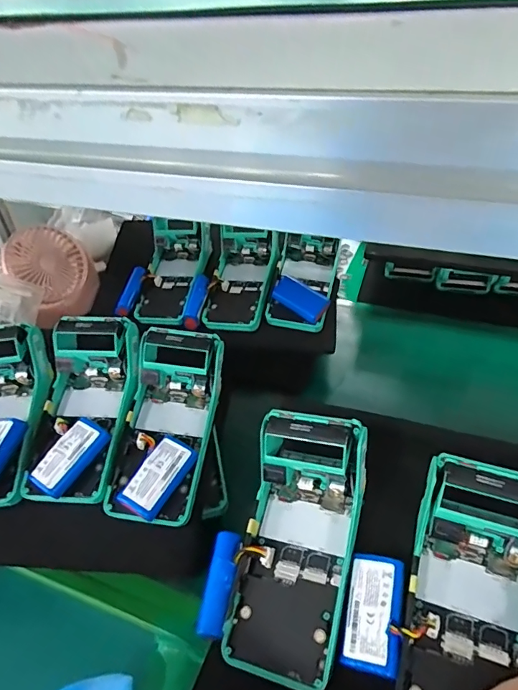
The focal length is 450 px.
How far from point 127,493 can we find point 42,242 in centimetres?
42.8

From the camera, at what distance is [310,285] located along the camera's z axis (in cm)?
59.7

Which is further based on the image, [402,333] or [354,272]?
[354,272]

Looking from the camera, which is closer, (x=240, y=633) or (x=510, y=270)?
(x=240, y=633)

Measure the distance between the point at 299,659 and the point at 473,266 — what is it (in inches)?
22.29

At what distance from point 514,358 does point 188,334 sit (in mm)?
501

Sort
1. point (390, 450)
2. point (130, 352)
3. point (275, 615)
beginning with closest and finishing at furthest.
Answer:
point (275, 615) → point (390, 450) → point (130, 352)

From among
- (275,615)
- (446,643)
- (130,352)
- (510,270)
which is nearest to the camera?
(446,643)

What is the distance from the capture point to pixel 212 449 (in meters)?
0.460

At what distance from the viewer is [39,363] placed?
1.505ft

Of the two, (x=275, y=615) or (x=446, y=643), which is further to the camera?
(x=275, y=615)

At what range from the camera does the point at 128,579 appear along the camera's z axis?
40.3cm

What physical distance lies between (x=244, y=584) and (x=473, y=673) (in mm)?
152

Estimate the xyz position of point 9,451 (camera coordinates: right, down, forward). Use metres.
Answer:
(-0.220, 0.094, 0.400)

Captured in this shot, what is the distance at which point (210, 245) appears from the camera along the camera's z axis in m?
0.661

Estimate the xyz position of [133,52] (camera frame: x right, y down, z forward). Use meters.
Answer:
(-0.038, -0.087, 0.135)

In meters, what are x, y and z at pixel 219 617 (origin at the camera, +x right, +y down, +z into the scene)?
(-0.027, 0.188, 0.312)

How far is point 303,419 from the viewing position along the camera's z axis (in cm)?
34.0

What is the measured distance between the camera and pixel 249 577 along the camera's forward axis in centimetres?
33.0

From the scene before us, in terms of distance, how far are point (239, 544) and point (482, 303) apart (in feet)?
1.767

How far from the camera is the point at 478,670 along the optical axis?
27.4 centimetres

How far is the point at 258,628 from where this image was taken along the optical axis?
309 mm

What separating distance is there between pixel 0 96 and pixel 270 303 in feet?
1.445
